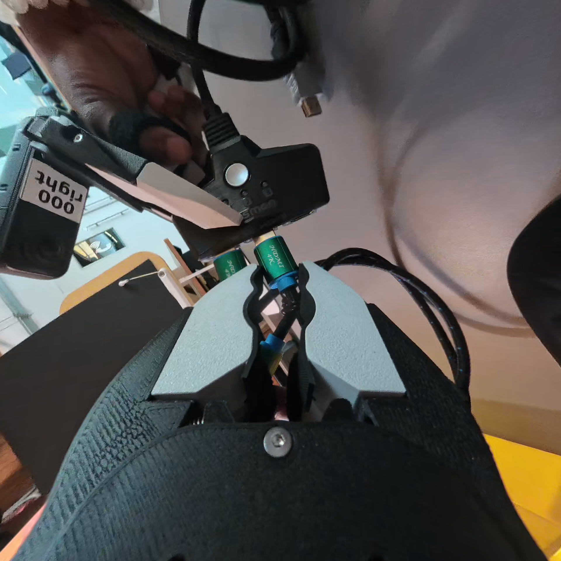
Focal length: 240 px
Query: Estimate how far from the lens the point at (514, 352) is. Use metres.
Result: 0.154 metres
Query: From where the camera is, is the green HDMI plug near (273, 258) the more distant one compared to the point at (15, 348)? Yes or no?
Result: no
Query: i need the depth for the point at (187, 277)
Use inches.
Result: 21.6 inches
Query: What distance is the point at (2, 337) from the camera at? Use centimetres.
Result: 353.7 centimetres
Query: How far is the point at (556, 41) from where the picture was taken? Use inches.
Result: 3.2 inches
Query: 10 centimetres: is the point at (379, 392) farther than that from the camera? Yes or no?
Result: no
